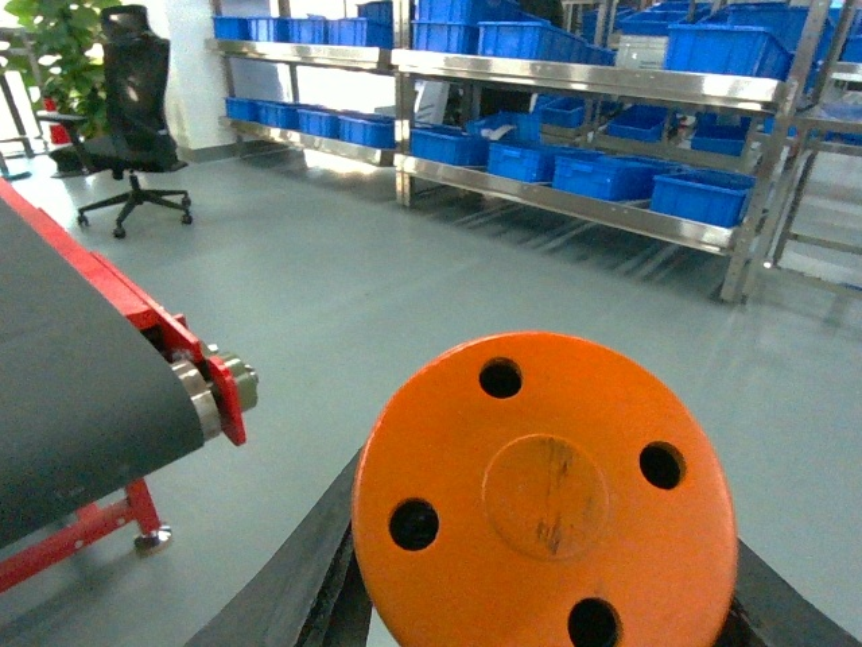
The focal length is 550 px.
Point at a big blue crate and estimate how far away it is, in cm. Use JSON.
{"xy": [707, 194], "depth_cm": 218.8}
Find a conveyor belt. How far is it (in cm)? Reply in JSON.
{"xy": [97, 410], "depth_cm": 46.8}
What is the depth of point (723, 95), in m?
1.97
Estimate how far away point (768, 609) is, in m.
0.07
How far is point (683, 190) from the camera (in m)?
2.24
